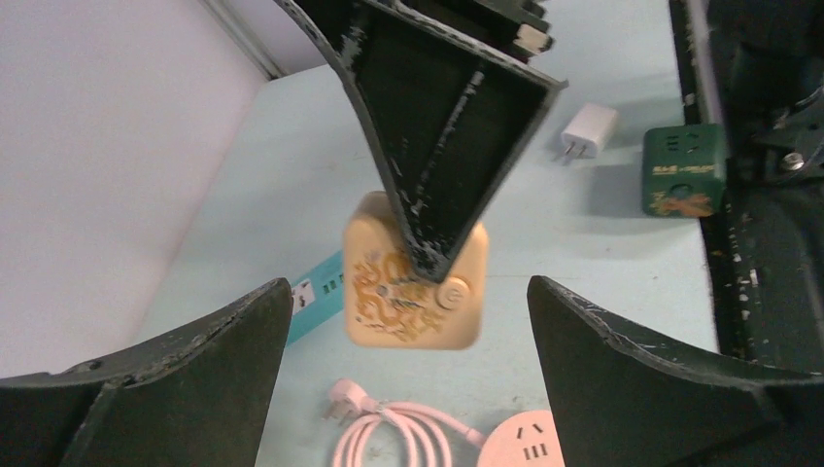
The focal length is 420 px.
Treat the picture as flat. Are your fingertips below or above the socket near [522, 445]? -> Above.
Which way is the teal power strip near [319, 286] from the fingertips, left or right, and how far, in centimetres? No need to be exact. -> 10 cm left.
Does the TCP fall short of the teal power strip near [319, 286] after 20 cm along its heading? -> No.
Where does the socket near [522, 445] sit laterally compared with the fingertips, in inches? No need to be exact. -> 3 in right.
